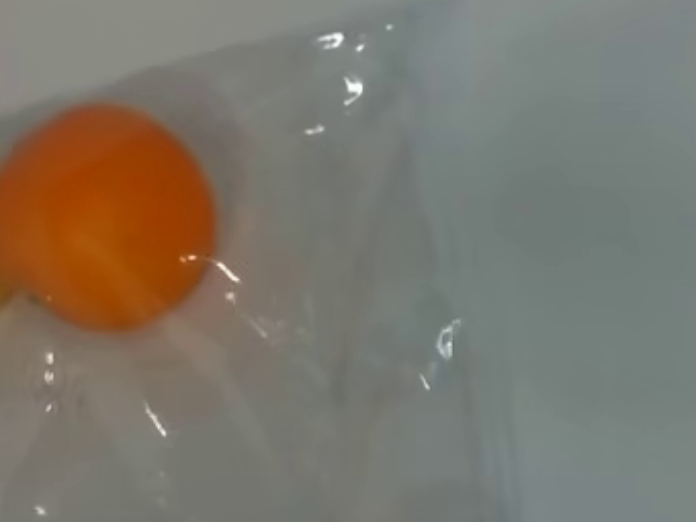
farther of the point at [146, 84] and the point at [91, 127] ... point at [146, 84]
extra camera distance the point at [228, 13] compared to the point at [404, 199] (cm) ... 7.0
direct distance the point at [113, 220]–the point at [404, 199] (cm) ... 10.2
measured depth of the point at [72, 201] (cm) ... 38.6
